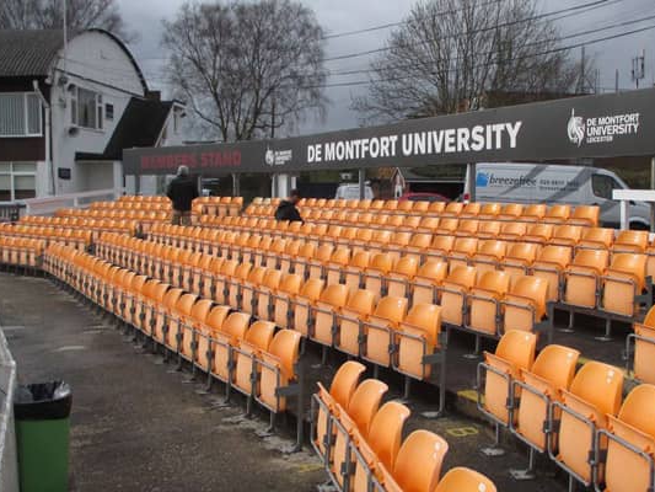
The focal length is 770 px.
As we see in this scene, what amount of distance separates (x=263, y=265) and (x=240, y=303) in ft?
7.51

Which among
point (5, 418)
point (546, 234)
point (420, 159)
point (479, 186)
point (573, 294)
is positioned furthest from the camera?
point (479, 186)

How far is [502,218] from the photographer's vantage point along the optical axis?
11.7m

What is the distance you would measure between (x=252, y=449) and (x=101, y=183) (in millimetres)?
28691

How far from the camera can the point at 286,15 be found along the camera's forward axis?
149 feet

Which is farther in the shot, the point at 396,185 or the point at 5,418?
the point at 396,185

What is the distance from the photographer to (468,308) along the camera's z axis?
7.14 m

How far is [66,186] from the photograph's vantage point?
31.3 m

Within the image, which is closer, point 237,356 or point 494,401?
point 494,401

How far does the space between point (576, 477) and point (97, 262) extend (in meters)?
10.7

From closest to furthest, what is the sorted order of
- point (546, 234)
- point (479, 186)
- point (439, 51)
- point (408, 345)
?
point (408, 345) → point (546, 234) → point (479, 186) → point (439, 51)

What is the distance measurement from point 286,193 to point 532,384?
15643 millimetres

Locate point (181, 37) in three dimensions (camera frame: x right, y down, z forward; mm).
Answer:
(-8486, -12143, 45417)

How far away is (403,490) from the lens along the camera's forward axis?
3.56m

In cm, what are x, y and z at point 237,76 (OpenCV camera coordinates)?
(-519, -984, 4513)

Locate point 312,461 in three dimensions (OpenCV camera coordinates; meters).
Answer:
(-0.10, 1.54, 5.49)

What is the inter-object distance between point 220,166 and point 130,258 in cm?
723

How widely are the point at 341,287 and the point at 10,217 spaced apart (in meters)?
24.8

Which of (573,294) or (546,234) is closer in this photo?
(573,294)

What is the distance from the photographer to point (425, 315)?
6.30 m

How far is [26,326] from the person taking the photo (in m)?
12.0

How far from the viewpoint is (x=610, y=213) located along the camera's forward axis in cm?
1975

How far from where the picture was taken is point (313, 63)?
45.2m
